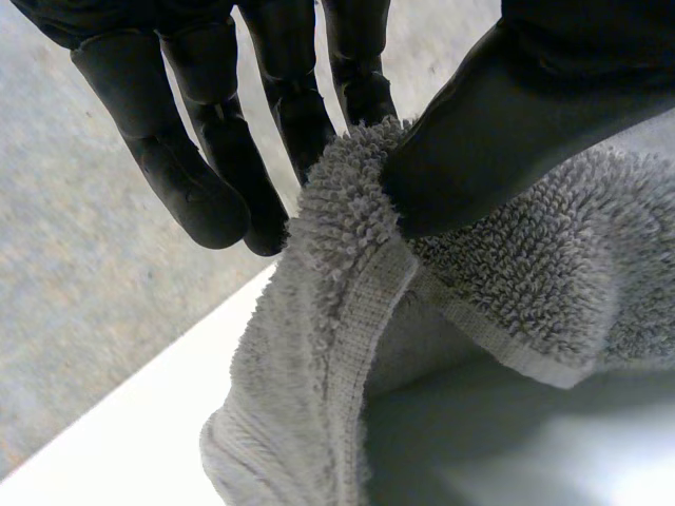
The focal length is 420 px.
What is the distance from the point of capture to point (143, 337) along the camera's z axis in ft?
1.948

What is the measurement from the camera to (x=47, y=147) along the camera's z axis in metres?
0.529

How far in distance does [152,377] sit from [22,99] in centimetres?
38.6

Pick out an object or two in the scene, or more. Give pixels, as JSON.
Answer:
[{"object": "towel", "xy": [348, 306]}]

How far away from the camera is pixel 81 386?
0.564 m

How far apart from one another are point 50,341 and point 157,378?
16.8 centimetres

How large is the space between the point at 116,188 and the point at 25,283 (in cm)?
16.6

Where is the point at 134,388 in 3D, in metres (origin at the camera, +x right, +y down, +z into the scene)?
(-0.263, 0.170, 0.530)

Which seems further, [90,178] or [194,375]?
[90,178]

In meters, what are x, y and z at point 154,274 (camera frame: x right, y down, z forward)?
(-0.265, 0.026, 0.595)

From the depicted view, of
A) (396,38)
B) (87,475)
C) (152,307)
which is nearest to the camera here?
(87,475)

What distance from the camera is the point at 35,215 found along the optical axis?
20.79 inches

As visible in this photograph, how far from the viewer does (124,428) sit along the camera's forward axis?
43.5 centimetres

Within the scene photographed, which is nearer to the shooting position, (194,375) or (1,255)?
(194,375)

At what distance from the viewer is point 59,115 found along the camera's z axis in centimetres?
53.2

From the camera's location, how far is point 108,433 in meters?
0.449

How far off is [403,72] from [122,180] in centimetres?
51.4

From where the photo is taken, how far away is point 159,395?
0.454m
